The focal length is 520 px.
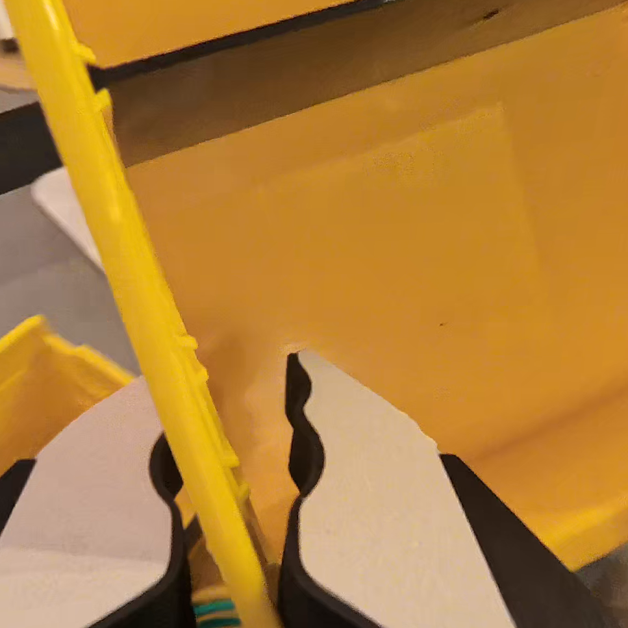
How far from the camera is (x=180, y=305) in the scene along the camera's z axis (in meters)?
0.159

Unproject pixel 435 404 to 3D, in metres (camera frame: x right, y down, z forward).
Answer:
(0.042, 0.034, 0.192)

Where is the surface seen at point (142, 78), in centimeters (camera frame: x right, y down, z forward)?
(-3.5, -4.6, 11.0)

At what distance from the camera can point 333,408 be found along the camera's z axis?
105 millimetres

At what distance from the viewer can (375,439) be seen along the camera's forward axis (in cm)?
9.7

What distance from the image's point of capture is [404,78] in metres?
0.187

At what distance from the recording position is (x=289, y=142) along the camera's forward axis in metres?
0.172

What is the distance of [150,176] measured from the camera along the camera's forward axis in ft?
0.510

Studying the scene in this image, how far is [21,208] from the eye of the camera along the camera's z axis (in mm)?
483

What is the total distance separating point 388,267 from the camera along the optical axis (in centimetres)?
18.6

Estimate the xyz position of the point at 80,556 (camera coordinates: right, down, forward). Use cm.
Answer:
(-3.3, 3.4, 6.5)

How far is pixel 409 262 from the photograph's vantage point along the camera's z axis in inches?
7.43
